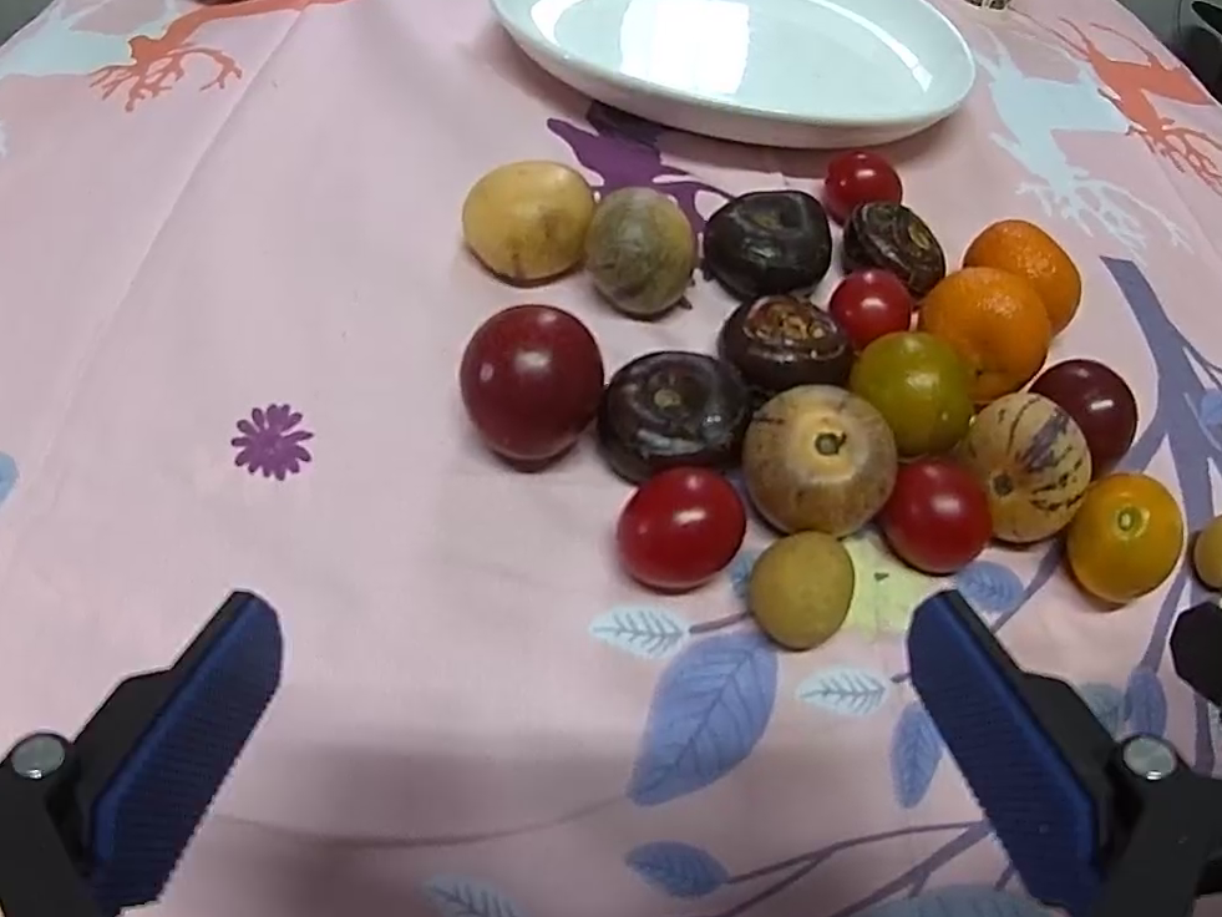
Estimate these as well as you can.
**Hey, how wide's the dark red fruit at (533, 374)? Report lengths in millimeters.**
38 mm

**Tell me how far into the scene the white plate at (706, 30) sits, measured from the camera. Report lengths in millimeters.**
386 mm

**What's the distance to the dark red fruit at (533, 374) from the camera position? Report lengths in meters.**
0.196 m

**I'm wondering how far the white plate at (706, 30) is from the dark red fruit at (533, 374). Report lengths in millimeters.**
278 mm

